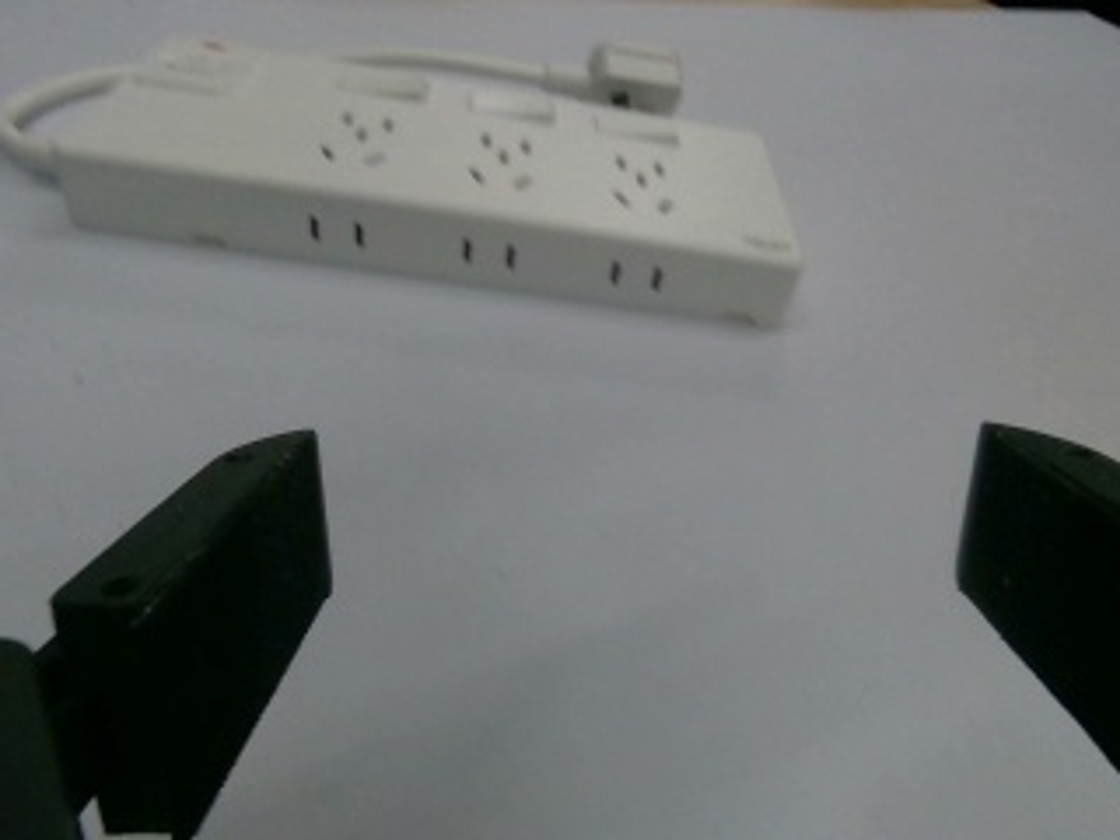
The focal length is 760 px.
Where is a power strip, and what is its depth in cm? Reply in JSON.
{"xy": [302, 155], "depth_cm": 21.7}
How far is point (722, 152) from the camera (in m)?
0.27
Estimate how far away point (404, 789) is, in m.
0.13
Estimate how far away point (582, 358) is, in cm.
21.5
